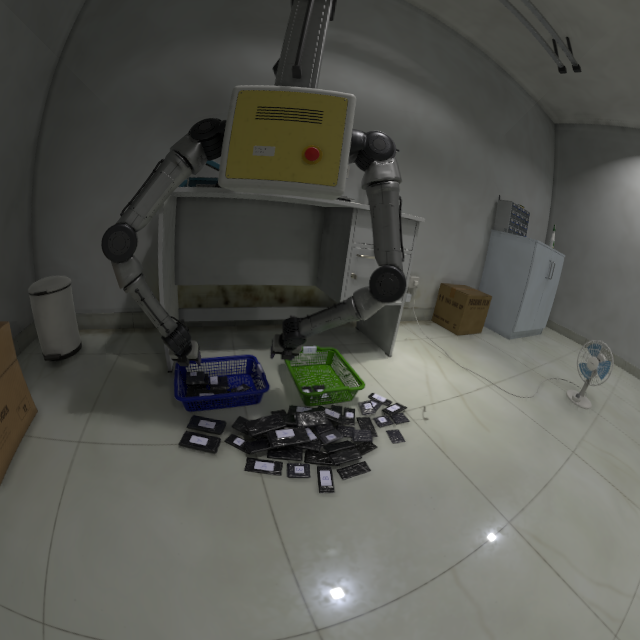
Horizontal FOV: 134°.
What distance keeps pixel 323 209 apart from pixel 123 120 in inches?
48.97

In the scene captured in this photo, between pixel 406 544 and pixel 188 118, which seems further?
pixel 188 118

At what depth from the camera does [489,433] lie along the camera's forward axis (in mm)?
896

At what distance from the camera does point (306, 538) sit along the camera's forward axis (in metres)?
0.503

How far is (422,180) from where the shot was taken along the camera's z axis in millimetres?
1667

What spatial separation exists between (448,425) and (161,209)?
1.352 meters

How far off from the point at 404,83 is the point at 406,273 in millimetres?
1410

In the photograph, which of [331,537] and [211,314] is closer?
[331,537]

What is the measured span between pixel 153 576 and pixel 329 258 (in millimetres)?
1365

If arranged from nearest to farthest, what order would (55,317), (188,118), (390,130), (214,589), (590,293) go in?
1. (214,589)
2. (55,317)
3. (188,118)
4. (390,130)
5. (590,293)

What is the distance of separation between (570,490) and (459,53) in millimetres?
2979

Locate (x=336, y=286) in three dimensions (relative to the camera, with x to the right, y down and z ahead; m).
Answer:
(0.076, -0.153, 1.247)

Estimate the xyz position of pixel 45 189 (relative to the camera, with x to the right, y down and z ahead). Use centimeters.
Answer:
(-154.0, -73.2, 84.8)

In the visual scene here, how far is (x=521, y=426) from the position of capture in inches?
36.49

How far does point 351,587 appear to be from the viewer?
385mm

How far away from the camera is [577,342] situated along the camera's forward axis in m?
2.175

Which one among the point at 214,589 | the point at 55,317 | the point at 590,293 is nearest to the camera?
the point at 214,589

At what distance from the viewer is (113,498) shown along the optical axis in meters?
0.461

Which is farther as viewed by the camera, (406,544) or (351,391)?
(351,391)

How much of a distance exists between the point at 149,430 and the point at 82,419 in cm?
28.5

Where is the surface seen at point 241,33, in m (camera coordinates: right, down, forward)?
(-0.449, -1.640, 0.899)

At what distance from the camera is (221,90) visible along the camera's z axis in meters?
1.042

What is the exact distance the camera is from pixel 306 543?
490 mm
